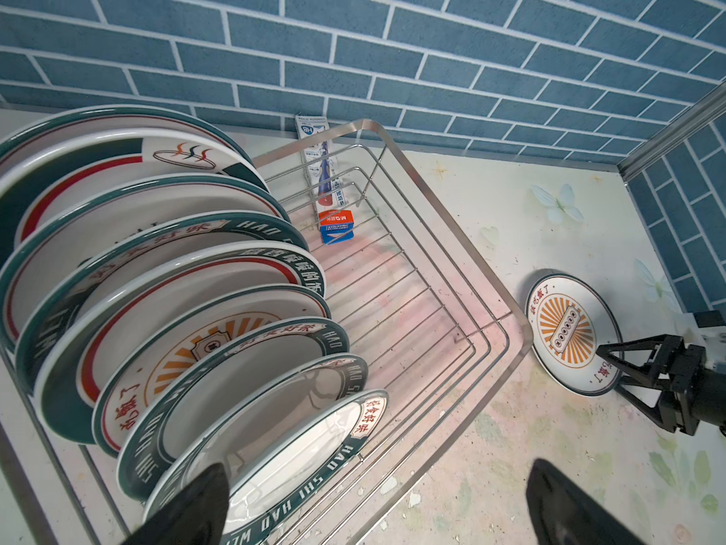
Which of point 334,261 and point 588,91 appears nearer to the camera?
point 334,261

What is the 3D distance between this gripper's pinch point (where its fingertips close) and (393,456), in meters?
0.29

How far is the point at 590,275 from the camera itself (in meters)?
0.53

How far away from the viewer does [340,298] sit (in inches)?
15.90

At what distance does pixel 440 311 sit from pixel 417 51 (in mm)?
329

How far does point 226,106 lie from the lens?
464 mm

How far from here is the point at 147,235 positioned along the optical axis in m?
0.18

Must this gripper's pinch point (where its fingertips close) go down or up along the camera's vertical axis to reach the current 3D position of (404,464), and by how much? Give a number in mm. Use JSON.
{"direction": "down", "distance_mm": 154}

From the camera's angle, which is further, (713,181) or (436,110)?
(713,181)

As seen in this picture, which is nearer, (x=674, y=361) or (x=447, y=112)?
(x=674, y=361)

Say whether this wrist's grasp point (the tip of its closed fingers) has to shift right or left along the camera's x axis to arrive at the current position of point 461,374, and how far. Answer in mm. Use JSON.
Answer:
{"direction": "right", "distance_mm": 131}

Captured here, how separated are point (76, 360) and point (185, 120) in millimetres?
159

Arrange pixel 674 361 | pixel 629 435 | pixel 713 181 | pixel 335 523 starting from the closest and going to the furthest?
pixel 335 523
pixel 674 361
pixel 629 435
pixel 713 181

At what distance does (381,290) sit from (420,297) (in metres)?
0.06

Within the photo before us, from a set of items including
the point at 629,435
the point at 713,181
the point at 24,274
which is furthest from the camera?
the point at 713,181

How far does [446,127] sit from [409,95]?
10.3cm

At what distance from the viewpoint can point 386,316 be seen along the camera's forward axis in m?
0.40

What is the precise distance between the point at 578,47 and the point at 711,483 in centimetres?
64.5

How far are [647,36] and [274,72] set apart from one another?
0.53 m

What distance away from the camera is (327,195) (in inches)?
17.27

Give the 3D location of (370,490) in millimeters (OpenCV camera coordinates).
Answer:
(9, 227, 324)

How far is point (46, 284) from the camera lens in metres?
0.18

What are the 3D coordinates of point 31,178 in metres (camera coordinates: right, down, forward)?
(-0.187, -0.049, 0.186)

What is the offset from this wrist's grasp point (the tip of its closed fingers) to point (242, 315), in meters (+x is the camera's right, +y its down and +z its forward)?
(-0.090, -0.028, 0.134)

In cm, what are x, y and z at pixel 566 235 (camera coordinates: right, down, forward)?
(37.6, -6.2, 55.3)

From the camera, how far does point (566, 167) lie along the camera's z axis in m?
0.64

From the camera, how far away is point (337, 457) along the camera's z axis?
300 millimetres
